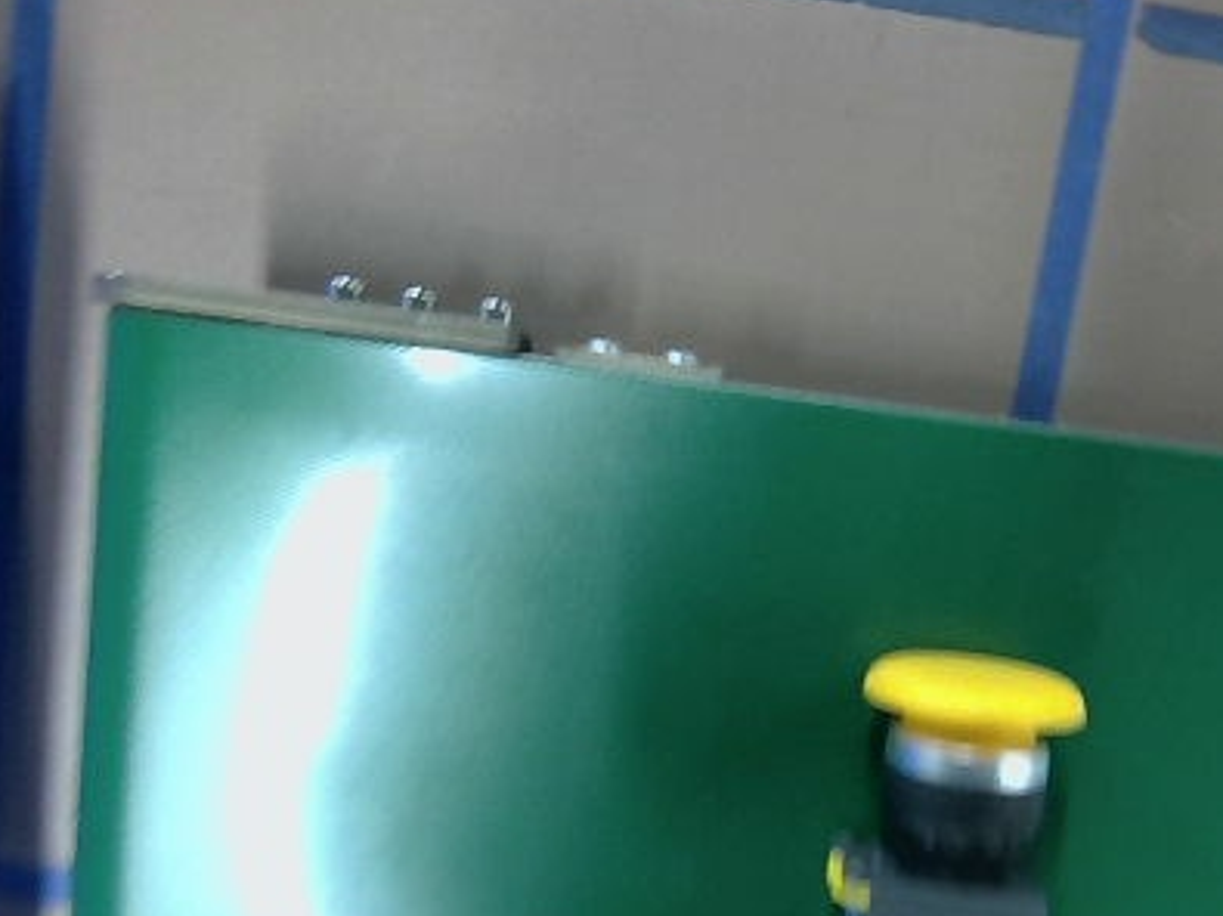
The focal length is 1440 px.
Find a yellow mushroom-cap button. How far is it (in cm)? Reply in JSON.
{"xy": [952, 697], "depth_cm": 26.8}
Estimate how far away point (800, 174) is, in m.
0.330
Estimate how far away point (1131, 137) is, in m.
0.328
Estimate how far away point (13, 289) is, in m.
0.335
